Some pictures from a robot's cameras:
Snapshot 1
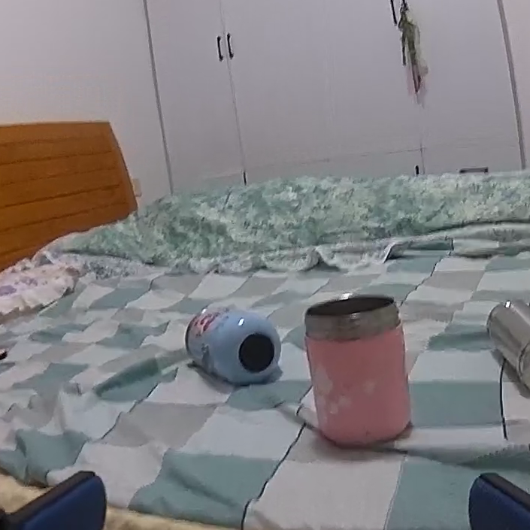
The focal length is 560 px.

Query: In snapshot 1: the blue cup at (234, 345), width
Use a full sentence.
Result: A grasp on the blue cup at (234, 345) requires a jaw opening of about 8.7 centimeters.
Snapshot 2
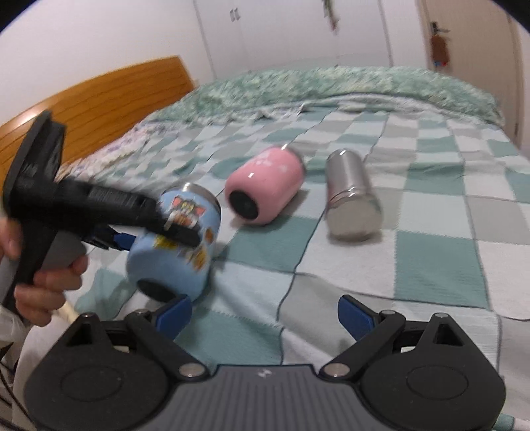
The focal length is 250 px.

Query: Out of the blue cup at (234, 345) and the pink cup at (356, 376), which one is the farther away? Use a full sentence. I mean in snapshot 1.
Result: Comparing the pink cup at (356, 376) and the blue cup at (234, 345), the more distant object is the blue cup.
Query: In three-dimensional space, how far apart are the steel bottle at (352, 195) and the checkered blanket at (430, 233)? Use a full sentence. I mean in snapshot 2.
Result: Measured in 3D, the distance from the steel bottle at (352, 195) to the checkered blanket at (430, 233) is 10.5 centimeters.
